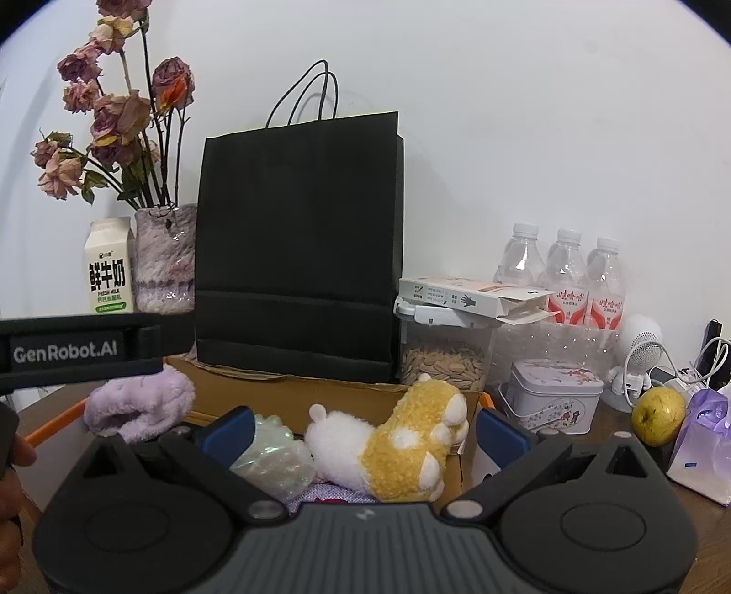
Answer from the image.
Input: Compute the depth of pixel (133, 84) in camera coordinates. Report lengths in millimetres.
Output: 425 mm
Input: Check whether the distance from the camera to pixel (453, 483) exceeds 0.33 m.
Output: no
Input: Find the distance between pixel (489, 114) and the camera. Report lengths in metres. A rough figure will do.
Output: 0.37 m
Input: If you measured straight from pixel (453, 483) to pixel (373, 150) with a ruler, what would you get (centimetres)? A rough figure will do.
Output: 32 cm
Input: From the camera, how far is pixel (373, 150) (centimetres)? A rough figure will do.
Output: 30 cm
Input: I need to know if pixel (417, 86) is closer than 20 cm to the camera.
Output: no
